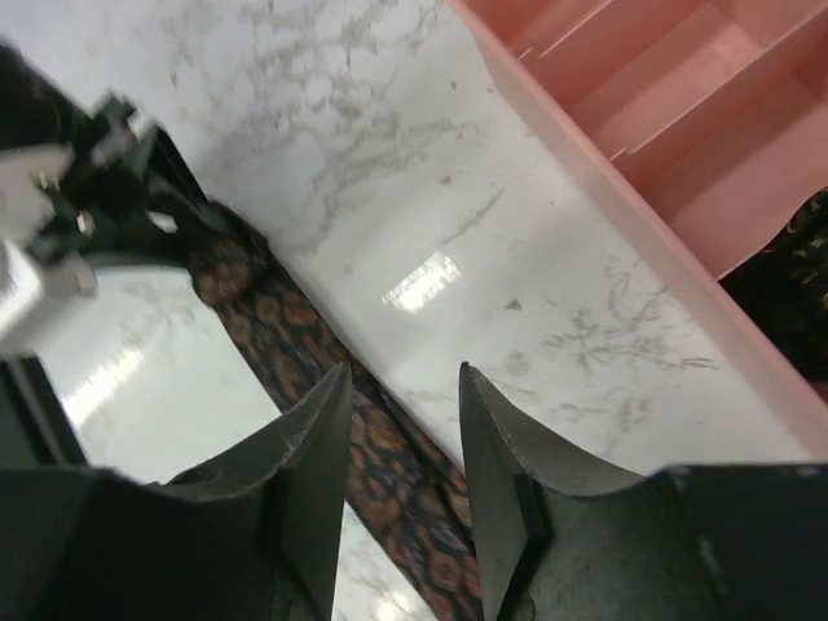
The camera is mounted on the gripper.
Right now, the fabric at (406, 488) is 0.15 metres from the gripper tips.
